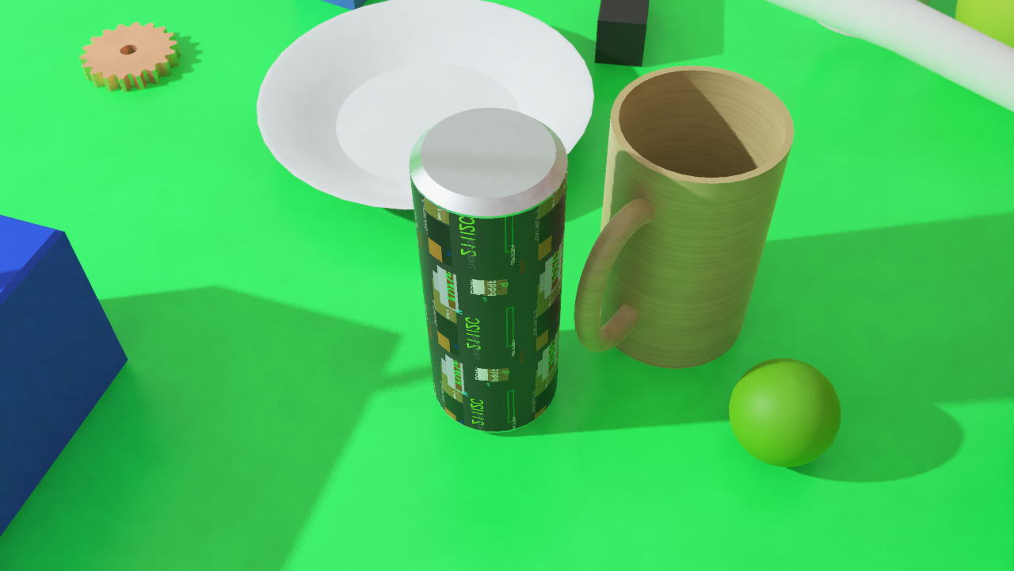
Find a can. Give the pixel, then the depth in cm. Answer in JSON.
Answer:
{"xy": [491, 262], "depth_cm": 33.2}

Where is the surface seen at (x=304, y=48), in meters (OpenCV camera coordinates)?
(-0.113, -0.132, 0.556)

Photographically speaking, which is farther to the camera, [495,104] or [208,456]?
[495,104]

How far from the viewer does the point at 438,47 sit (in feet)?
1.894

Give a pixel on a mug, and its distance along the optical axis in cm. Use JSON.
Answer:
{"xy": [683, 219], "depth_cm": 36.8}

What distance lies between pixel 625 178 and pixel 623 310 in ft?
0.222

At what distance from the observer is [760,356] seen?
440 mm

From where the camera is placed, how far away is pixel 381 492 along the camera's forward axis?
15.66 inches

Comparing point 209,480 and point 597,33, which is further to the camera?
point 597,33

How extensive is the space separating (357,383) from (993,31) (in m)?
0.384

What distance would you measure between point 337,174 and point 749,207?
0.223m

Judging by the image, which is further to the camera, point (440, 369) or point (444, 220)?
point (440, 369)

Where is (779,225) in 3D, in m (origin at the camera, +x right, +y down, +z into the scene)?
(0.135, -0.030, 0.493)

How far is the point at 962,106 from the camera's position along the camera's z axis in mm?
551

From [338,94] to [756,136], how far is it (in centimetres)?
25.1

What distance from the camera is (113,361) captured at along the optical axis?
1.408 feet

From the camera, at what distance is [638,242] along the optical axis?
38.7cm

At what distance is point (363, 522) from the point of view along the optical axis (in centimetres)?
38.9

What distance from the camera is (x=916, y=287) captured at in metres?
0.465
